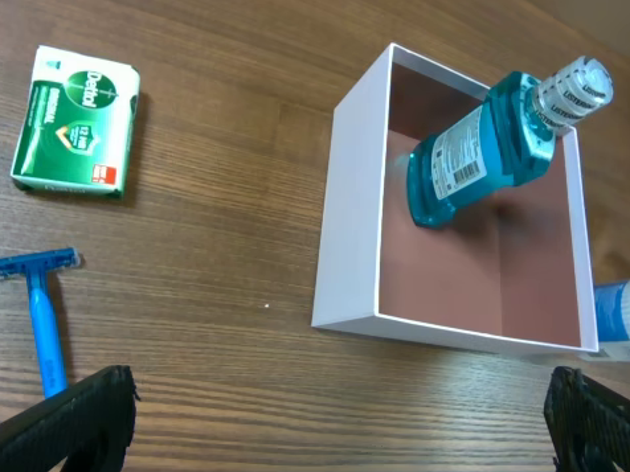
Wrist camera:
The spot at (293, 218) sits 33.1 centimeters from the camera.
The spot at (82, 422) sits 7.9 centimeters from the camera.
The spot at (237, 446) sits 27.5 centimeters from the camera.
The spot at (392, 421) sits 31.9 centimeters from the camera.
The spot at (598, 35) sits 59.4 centimeters from the camera.
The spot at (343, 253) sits 28.8 centimeters from the camera.
